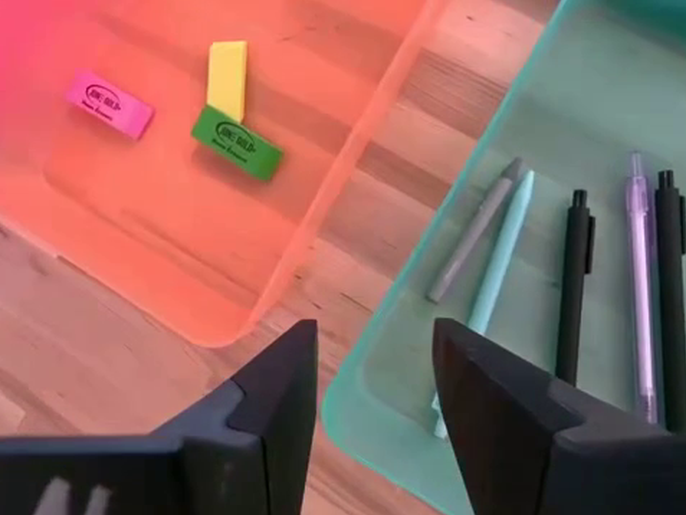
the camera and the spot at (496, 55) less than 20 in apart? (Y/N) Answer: Y
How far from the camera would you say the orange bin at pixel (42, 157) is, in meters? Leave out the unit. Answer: 0.279
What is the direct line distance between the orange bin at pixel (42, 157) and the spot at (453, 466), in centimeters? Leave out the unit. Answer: 29.9
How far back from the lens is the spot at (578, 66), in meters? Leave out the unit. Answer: 0.247
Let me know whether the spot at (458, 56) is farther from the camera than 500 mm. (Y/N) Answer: N
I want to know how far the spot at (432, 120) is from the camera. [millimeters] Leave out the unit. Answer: 256
